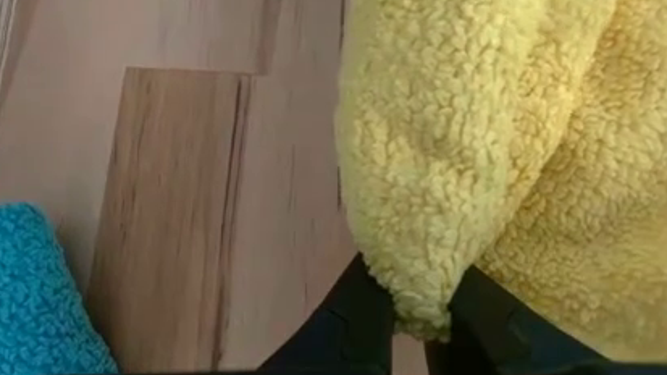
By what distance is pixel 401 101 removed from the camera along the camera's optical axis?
9.0 cm

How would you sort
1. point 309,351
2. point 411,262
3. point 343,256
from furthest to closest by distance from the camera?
point 343,256 > point 411,262 > point 309,351

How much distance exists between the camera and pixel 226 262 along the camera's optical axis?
0.438 feet

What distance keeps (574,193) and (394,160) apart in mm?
39

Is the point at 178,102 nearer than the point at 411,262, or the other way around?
the point at 411,262

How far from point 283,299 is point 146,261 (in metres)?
0.040

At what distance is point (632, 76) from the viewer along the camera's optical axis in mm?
101

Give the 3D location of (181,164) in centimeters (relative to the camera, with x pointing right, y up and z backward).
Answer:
(-4.0, 0.6, -14.0)

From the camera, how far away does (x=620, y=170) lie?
99 millimetres

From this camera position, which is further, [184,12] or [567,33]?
[184,12]

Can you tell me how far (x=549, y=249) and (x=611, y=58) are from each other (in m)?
0.040

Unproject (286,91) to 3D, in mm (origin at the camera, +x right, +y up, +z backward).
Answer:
(-12, 24, -133)

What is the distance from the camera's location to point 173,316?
0.137 metres

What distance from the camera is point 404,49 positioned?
89mm

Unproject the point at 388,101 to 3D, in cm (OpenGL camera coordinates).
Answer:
(1.0, 1.5, -9.0)

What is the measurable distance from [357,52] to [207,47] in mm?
62

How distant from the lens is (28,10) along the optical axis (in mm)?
162

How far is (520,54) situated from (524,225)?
0.034 m

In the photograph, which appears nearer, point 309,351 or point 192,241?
point 309,351

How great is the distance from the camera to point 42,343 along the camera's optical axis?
127mm

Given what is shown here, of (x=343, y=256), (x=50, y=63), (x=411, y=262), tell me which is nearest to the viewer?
(x=411, y=262)

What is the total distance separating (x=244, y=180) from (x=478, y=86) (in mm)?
68

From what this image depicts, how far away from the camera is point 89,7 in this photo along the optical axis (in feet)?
0.509
